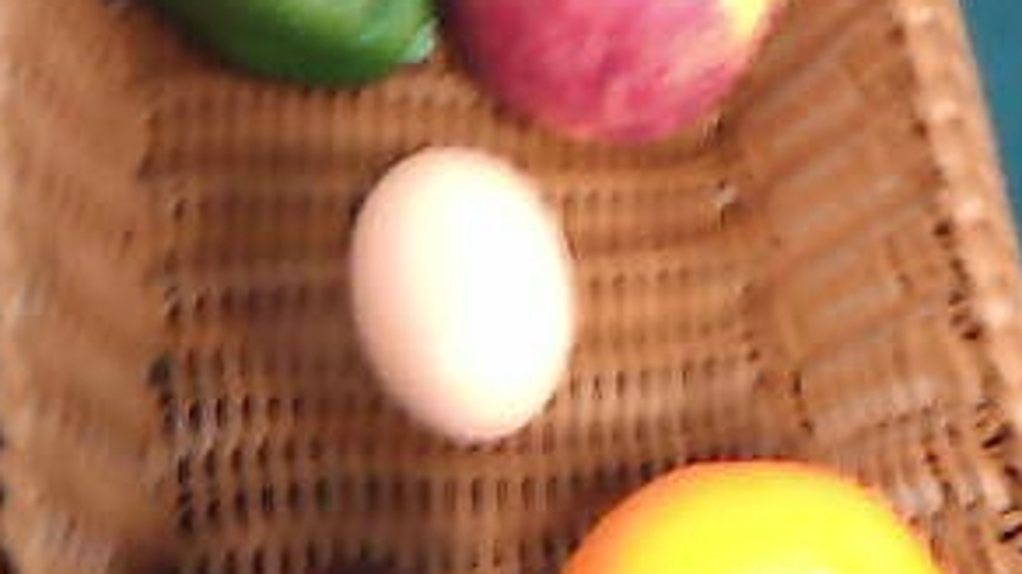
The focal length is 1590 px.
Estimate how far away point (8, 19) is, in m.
0.28
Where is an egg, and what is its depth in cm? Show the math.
Location: (463, 274)
Edge pixels: (463, 148), (463, 442)
Apparent size = 442 - 148 = 294 px
Physical size ~ 5.8 cm
Distance = focal length * physical size / apparent size = 1590 * 5.8 / 294 = 31.4 cm
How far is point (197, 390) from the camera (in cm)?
32.0
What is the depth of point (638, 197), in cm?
35.9
